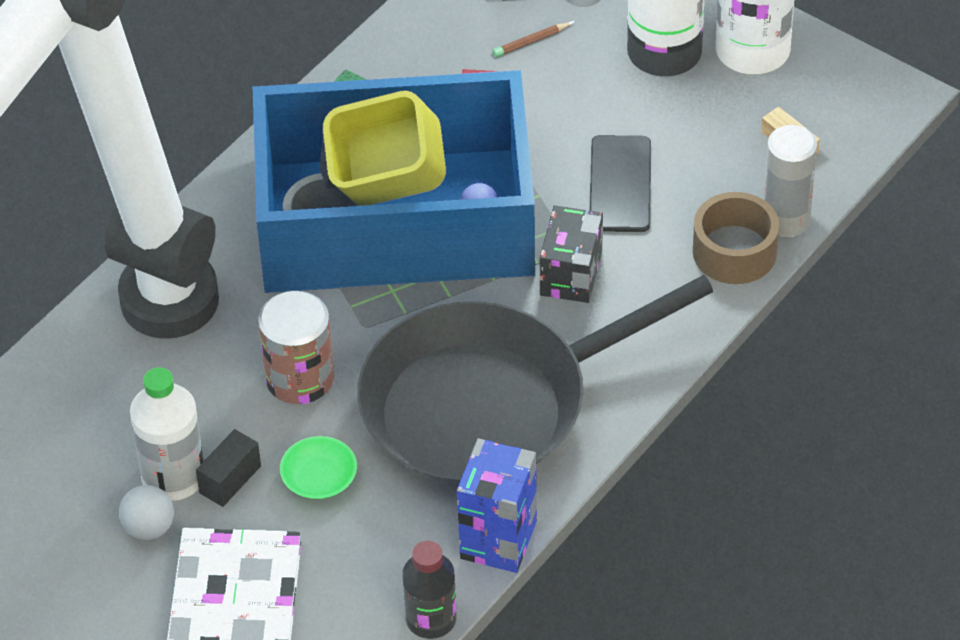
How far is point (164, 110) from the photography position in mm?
4570

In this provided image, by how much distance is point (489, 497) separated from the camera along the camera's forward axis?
10.497 feet

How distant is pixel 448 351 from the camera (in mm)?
3469

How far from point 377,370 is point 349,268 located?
0.472 ft

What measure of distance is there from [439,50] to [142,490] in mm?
741

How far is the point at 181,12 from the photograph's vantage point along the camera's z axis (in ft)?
15.40

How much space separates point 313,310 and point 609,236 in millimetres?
387

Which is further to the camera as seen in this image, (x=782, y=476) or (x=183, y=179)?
(x=183, y=179)

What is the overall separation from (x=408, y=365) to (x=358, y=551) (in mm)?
246

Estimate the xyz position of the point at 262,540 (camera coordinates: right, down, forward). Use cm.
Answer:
(-22.4, 22.7, 329.8)

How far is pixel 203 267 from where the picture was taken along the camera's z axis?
11.352 ft

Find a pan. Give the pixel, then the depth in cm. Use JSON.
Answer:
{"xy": [484, 380], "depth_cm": 344.3}

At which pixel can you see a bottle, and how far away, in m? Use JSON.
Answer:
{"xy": [429, 591], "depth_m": 3.176}

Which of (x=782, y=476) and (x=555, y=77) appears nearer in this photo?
(x=555, y=77)

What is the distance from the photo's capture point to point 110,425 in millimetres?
3420

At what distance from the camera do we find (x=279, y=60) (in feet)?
15.18

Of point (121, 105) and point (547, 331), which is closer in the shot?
point (121, 105)

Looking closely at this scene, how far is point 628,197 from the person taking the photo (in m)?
3.60

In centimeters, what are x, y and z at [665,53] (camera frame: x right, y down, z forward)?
(21.4, -30.8, 369.6)
